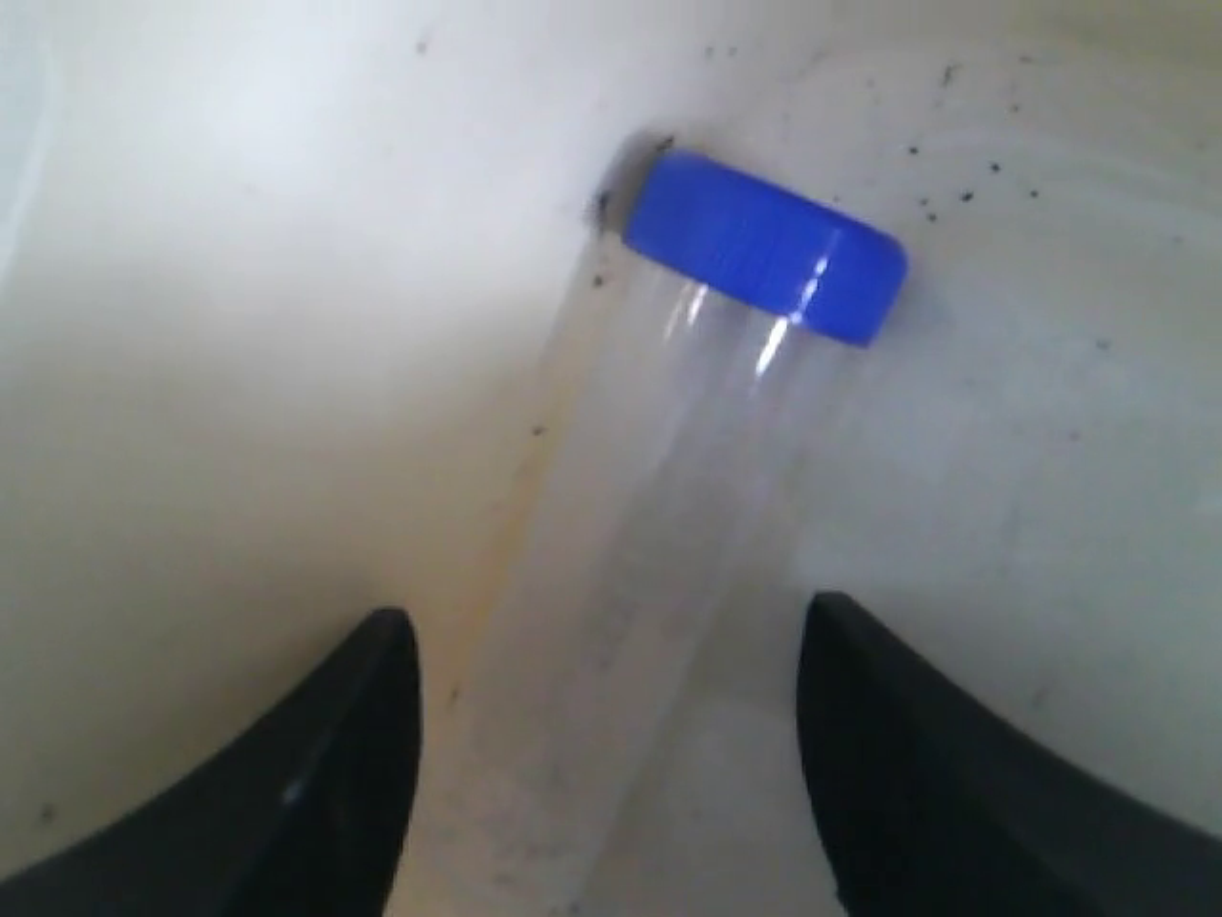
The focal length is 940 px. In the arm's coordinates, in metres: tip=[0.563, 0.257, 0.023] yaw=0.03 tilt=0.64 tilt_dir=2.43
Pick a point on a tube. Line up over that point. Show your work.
Tube: at (650, 575)
Where the gripper would land: (662, 664)
Offset right in the image ≈ -0.001 m
Offset up in the image ≈ 0.012 m
Image right, in the arm's axes = (cos(yaw), sin(yaw)) = (cos(0.03), sin(0.03)) = (1.000, 0.030)
Image up, in the arm's axes = (-sin(yaw), cos(yaw)) = (-0.030, 1.000)
Move = offset right × image right + offset up × image up = -0.001 × (1.000, 0.030) + 0.012 × (-0.030, 1.000) = (-0.001, 0.012) m
New position = tip + move = (0.563, 0.257) + (-0.001, 0.012) = (0.562, 0.269) m
Length of the move = √((-0.001)² + 0.012²) = 0.012 m
Lined up before moving (within 0.02 m)? 0.012 < 0.02, so yes
